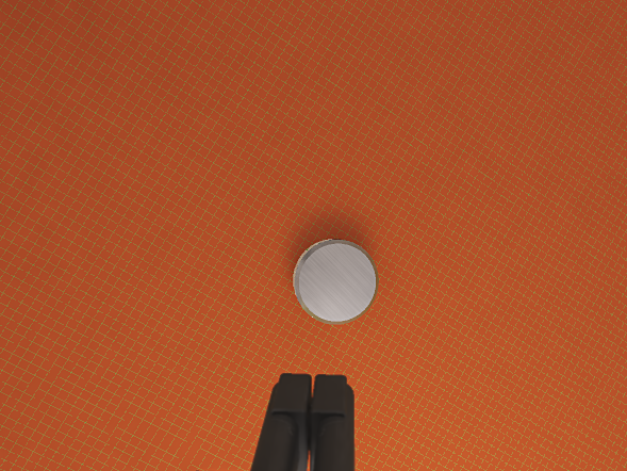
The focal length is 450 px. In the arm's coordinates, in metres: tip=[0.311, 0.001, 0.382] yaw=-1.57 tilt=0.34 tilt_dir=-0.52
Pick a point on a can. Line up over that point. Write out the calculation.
Can: pixel (335, 281)
Going straight down, the gripper lands at: (282, 285)
Offset right in the picture ≈ 0.051 m
Offset up in the picture ≈ 0.008 m
Picture right, in the arm's axes = (cos(yaw), sin(yaw)) = (cos(-1.57), sin(-1.57)) = (0.001, -1.000)
Picture up, in the arm's axes = (-sin(yaw), cos(yaw)) = (1.000, 0.001)
Move = offset right × picture right + offset up × picture up = 0.051 × (0.001, -1.000) + 0.008 × (1.000, 0.001) = (0.008, -0.051) m
Goal = tip + move = (0.311, 0.001) + (0.008, -0.051) = (0.319, -0.050) m
Length of the move = √(0.008² + (-0.051)²) = 0.052 m
Lined up before moving (within 0.02 m)? 0.052 ≥ 0.02, so no
